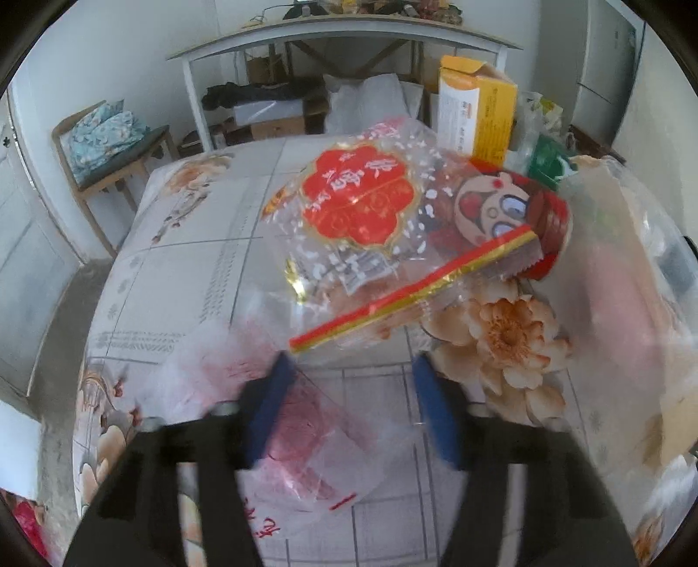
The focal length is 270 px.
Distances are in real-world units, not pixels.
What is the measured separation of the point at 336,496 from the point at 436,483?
4.3 centimetres

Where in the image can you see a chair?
(137, 151)

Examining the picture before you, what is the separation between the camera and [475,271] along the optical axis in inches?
3.18

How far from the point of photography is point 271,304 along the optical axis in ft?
0.480

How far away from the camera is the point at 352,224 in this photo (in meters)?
0.120

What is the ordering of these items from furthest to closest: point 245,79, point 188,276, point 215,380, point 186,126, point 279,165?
point 186,126, point 245,79, point 279,165, point 188,276, point 215,380

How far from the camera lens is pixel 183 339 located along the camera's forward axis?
0.129 meters

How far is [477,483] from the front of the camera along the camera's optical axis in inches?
1.81

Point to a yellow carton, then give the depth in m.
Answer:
(480, 109), 0.128 m

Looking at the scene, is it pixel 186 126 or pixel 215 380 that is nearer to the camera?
pixel 215 380

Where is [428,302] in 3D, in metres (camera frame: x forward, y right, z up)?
(0.087, 0.026, -0.003)

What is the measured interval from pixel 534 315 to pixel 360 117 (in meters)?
1.246

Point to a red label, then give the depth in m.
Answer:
[358, 209], 0.121 m

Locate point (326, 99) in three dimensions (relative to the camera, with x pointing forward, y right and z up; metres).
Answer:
(1.014, -0.106, 0.900)

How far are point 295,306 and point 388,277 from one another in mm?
58

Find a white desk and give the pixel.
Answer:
[340,30]

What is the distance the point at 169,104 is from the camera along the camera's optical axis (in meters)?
1.006

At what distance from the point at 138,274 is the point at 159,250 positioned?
0.027m

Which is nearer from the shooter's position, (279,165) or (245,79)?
(279,165)

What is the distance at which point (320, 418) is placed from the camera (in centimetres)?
10.9

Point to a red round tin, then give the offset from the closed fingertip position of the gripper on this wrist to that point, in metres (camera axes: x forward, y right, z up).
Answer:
[518,214], offset (-0.014, 0.089, 0.076)

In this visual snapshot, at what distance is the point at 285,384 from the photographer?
0.100m
